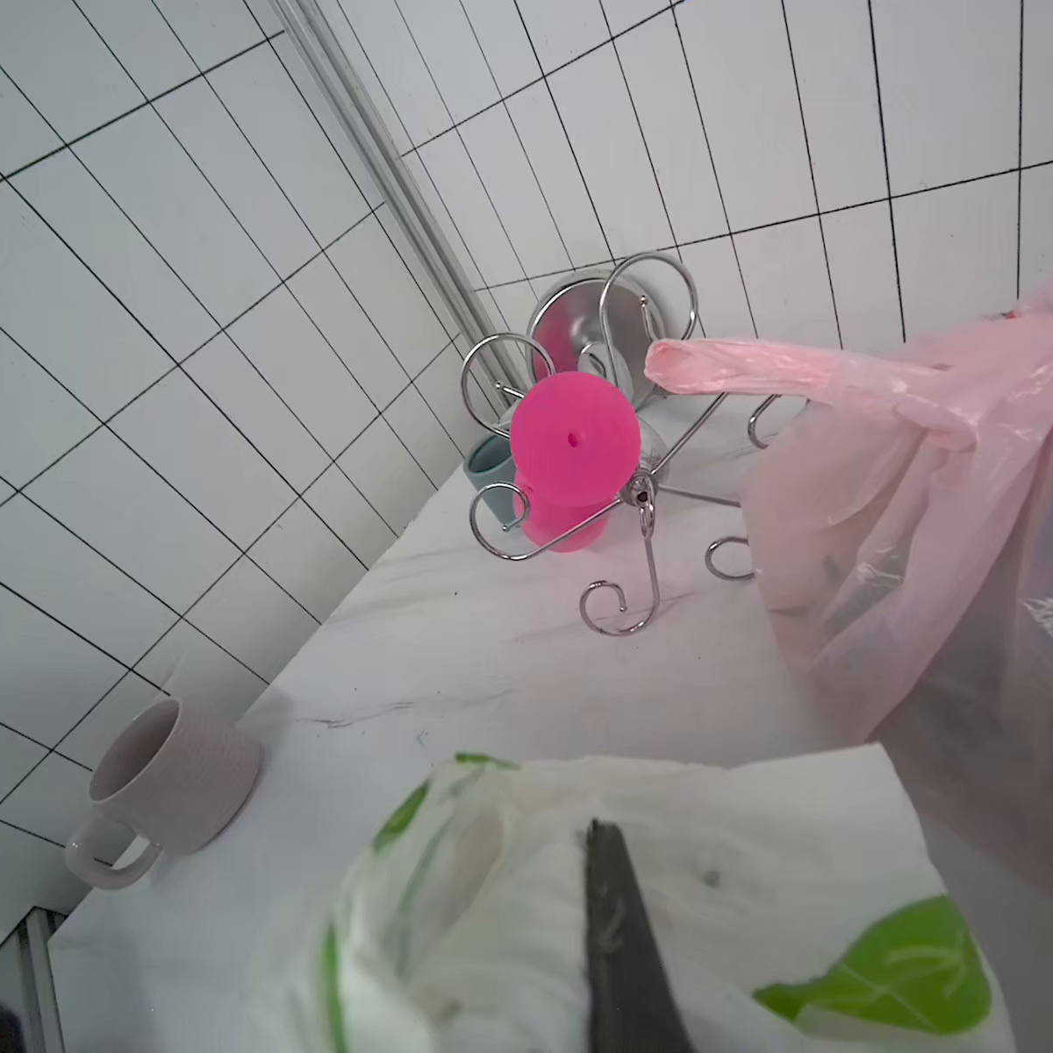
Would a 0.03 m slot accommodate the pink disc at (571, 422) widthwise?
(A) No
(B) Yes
A

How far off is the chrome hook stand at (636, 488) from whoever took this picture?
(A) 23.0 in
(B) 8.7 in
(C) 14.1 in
C

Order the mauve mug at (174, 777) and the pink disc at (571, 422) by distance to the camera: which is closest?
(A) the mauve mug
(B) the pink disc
B

